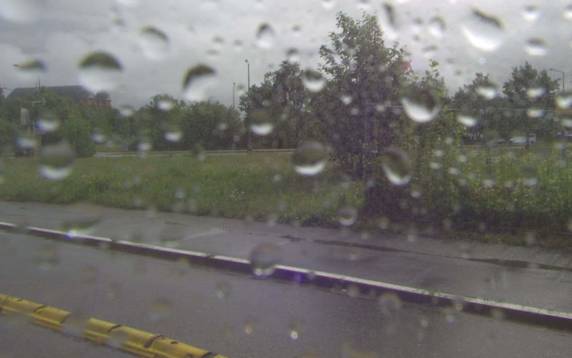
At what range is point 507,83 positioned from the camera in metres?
60.4

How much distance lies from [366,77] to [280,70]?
1604 inches

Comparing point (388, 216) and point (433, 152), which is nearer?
point (388, 216)

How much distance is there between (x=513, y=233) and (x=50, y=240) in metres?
7.10

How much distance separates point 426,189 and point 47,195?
9810 millimetres

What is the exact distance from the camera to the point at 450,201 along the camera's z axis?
24.2ft

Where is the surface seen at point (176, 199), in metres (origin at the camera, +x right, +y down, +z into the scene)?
(-2.26, 0.39, 10.91)

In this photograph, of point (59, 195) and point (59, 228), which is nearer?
point (59, 228)

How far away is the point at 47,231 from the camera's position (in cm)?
899

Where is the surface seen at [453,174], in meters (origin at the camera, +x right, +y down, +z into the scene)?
(2.67, -0.07, 7.69)

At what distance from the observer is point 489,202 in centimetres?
709

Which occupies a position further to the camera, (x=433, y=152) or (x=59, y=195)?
(x=59, y=195)

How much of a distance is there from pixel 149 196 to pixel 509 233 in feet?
26.2

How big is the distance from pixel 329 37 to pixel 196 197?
769cm

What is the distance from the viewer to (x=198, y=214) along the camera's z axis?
10.1 meters

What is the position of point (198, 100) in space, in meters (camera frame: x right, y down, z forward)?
(-13.22, -11.59, 78.25)

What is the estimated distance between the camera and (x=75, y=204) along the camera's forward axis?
12.5 metres

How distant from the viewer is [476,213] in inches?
289

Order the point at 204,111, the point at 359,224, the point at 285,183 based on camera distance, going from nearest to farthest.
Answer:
the point at 359,224, the point at 285,183, the point at 204,111

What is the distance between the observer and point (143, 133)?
78843 millimetres

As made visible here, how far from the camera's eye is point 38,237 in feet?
28.2

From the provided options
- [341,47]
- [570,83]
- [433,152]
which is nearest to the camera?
[433,152]

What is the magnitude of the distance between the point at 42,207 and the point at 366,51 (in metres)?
9.83
